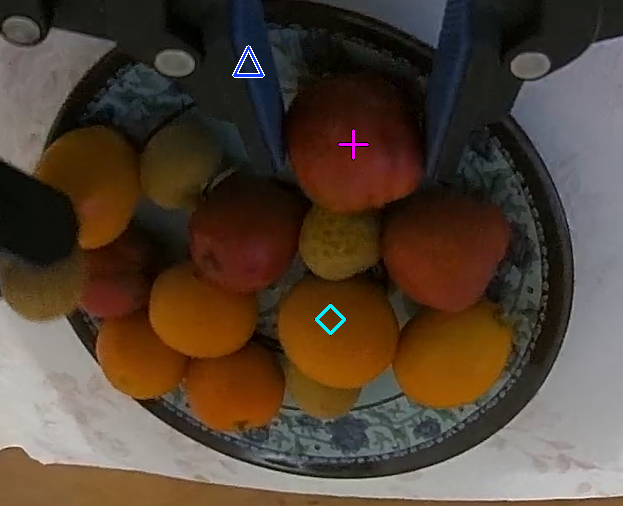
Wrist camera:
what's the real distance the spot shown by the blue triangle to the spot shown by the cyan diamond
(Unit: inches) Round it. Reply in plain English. Looks like 3in.
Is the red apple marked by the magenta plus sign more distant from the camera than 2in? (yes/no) yes
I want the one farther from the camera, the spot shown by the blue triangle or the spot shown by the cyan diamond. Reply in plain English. It's the spot shown by the cyan diamond.
